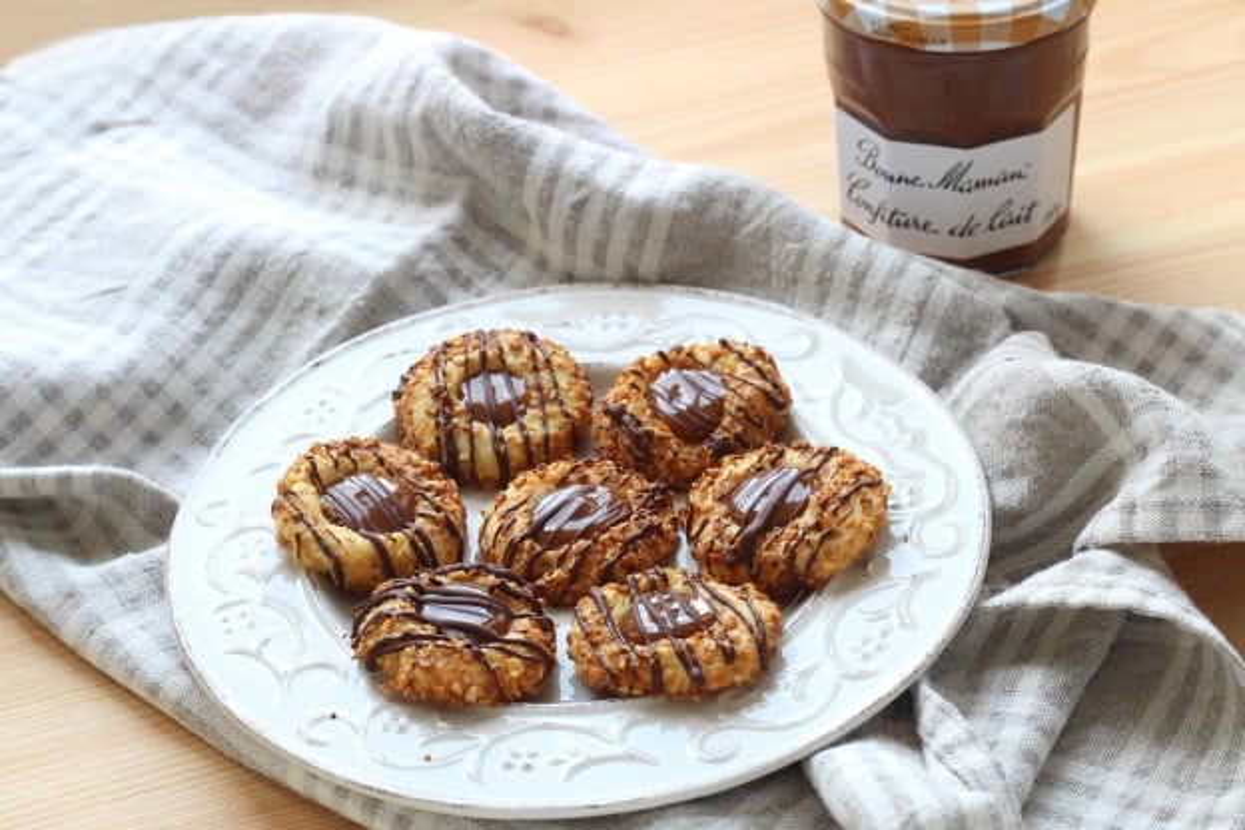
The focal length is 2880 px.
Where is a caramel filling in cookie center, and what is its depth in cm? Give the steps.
Location: (575, 513)
Endpoints: (527, 533), (623, 501)
Span in the image = √((623 - 527)² + (533 - 501)²) = 101 px
True span ≈ 2.7 cm
Depth = focal length × true span / span in the image = 2880 × 2.7 / 101 = 77.0 cm
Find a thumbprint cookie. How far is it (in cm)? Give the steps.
Location: (673, 635)
Endpoints: (567, 639), (781, 631)
Span in the image = √((781 - 567)² + (639 - 631)²) = 214 px
True span ≈ 5.4 cm
Depth = focal length × true span / span in the image = 2880 × 5.4 / 214 = 72.7 cm
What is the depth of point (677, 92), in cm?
99.4
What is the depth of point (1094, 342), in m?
0.844
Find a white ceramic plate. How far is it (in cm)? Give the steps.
Location: (569, 729)
Endpoints: (174, 621), (988, 531)
Span in the image = √((988 - 174)² + (621 - 531)²) = 819 px
True span ≈ 21.4 cm
Depth = focal length × true span / span in the image = 2880 × 21.4 / 819 = 75.3 cm
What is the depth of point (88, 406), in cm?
85.8
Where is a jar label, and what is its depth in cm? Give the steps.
Location: (954, 188)
Endpoints: (840, 190), (1070, 188)
Span in the image = √((1070 - 840)² + (190 - 188)²) = 230 px
True span ≈ 6.8 cm
Depth = focal length × true span / span in the image = 2880 × 6.8 / 230 = 85.1 cm
